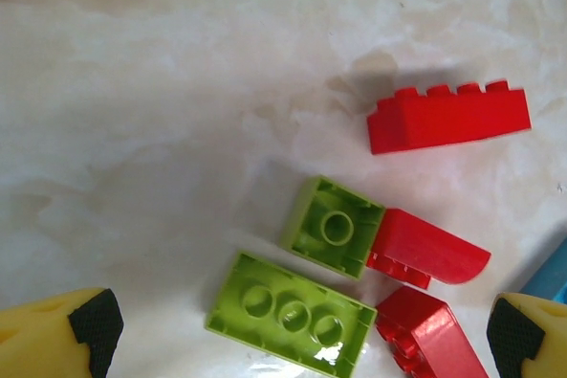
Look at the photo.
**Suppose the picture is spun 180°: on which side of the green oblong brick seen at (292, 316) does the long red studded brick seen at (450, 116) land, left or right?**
left

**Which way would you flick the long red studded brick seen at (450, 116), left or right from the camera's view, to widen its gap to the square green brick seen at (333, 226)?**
right

